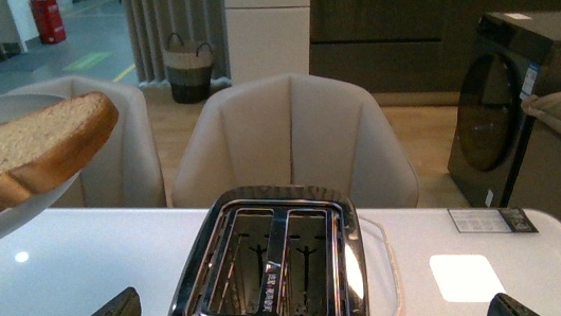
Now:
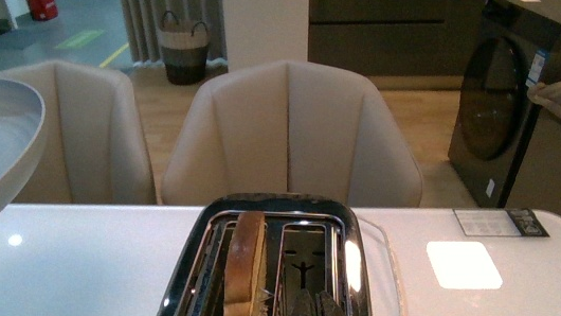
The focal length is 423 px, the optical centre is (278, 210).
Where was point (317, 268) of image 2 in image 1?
[318, 252]
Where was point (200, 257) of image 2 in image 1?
[214, 238]
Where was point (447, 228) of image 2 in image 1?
[442, 226]
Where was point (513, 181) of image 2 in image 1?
[511, 191]
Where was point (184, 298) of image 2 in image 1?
[202, 270]
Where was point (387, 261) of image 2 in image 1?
[386, 255]
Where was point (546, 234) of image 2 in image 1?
[536, 231]
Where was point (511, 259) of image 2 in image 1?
[503, 253]
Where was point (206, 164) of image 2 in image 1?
[214, 171]
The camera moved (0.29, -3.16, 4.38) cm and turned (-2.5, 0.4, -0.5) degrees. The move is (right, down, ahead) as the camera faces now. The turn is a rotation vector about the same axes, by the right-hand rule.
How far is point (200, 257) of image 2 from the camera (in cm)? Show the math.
Match in image 1: (214, 238)
Lens distortion: small
Without the rotation = (214, 238) rotated by (2.5, -0.4, 0.5) degrees = (211, 219)
Disparity in y = 219 - 257 = -38 px
Pixels from centre = 219 - 210 = 9 px
Depth = (focal length * move down - pixels from centre * move ahead) / disparity = (423 * (-3.16) - 9 * 4.38) / (-38) = (-1336.68 - 39.42) / (-38) = -1376.1 / (-38) = 36.2 cm
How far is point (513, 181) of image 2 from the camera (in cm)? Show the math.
Match in image 1: (511, 191)
Lens distortion: small
Without the rotation = (511, 191) rotated by (2.5, -0.4, 0.5) degrees = (508, 175)
Disparity in y = 175 - 181 = -6 px, too small to triangulate
Depth by eye: about 173.7 cm
